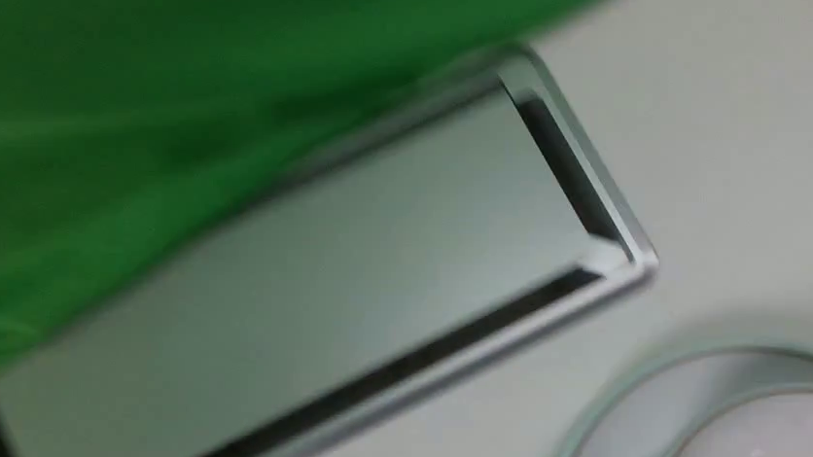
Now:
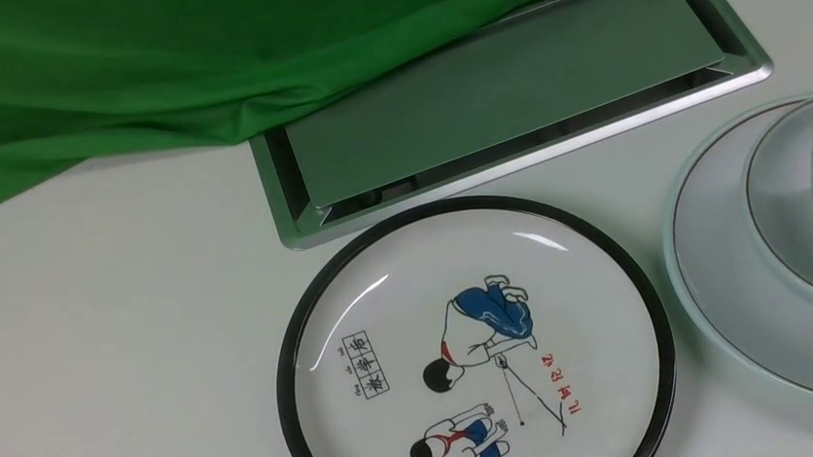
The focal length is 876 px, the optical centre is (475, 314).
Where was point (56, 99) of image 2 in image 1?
out of view
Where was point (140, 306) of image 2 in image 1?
out of view
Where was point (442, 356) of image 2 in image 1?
out of view
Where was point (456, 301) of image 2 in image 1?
out of view
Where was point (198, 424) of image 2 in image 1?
out of view
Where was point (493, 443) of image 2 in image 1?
out of view
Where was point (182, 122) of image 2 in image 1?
out of view
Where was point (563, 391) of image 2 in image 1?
out of view
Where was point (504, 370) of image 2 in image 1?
out of view
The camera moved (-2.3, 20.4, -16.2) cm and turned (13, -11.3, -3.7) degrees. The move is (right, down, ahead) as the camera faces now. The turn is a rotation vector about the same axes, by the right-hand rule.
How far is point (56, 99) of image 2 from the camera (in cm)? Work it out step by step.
Match in image 1: out of view, so can't triangulate
Estimated depth ≈ 49.9 cm
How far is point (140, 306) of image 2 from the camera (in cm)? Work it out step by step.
Match in image 1: out of view, so can't triangulate
Estimated depth ≈ 47.7 cm
